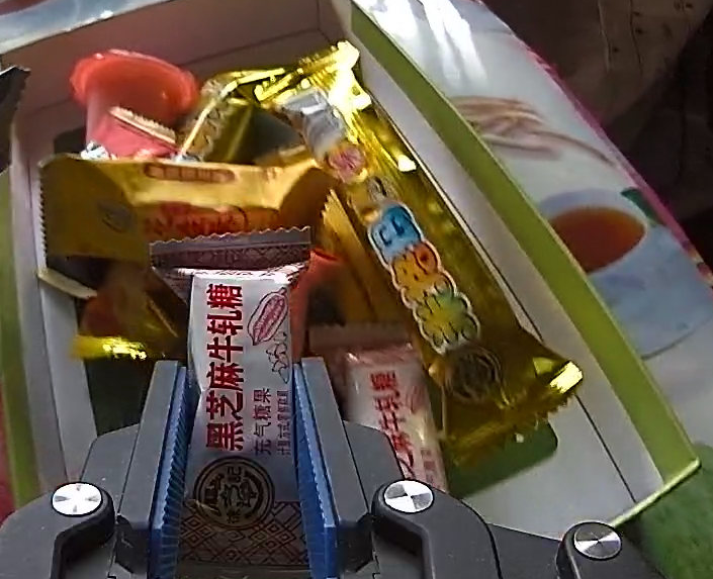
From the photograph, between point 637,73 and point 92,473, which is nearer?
point 92,473

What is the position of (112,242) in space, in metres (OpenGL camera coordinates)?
(-0.065, 0.012, -0.156)

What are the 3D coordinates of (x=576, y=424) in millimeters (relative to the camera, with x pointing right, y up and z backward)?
(64, -39, -167)

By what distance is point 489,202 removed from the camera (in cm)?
18.9

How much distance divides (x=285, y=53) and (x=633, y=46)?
418mm

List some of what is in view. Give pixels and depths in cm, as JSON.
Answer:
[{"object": "green box", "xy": [561, 264], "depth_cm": 16.1}, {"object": "white candy", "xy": [240, 389], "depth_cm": 11.5}]

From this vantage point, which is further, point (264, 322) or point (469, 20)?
point (469, 20)

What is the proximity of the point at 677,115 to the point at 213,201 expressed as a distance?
65.6 centimetres

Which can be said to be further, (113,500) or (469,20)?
(469,20)

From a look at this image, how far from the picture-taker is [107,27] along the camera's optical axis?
22.9cm

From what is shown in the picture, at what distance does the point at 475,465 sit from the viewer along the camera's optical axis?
0.162m

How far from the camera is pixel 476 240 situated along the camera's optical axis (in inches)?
8.15

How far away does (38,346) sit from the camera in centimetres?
17.4

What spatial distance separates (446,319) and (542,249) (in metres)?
0.042

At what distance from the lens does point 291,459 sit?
109 millimetres

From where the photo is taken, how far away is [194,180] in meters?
0.160

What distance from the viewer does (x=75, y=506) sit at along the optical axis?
0.075m

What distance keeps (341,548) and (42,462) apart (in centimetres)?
10.8
